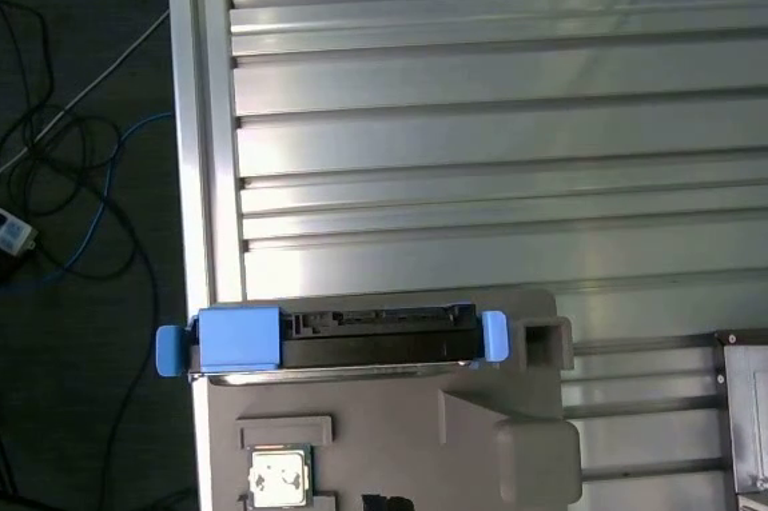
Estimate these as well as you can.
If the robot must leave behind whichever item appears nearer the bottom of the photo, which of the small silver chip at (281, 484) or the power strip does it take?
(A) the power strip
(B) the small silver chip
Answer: (A) the power strip
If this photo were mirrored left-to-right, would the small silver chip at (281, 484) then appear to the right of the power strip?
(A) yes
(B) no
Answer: (B) no
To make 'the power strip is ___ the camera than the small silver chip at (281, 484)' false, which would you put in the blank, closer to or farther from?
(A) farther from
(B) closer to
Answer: (B) closer to
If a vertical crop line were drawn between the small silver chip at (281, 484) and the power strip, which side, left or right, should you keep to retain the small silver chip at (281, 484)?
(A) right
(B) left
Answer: (A) right
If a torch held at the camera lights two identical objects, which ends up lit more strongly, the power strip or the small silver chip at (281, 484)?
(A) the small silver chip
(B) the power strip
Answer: (A) the small silver chip
